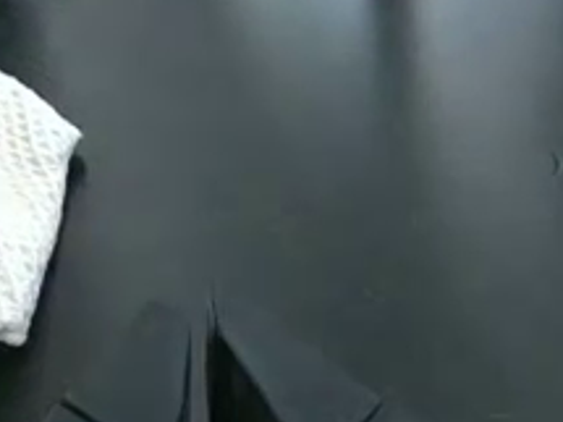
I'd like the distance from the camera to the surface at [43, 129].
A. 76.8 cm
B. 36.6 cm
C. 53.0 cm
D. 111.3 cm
B
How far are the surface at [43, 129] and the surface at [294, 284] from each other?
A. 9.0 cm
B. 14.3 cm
B
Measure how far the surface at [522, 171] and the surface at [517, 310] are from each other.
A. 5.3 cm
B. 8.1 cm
B
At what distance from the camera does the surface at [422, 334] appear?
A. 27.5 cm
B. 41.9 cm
A
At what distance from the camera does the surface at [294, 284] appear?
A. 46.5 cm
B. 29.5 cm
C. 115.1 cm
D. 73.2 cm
B
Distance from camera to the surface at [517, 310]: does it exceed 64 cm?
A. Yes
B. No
B
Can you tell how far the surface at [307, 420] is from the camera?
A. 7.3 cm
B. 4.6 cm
A
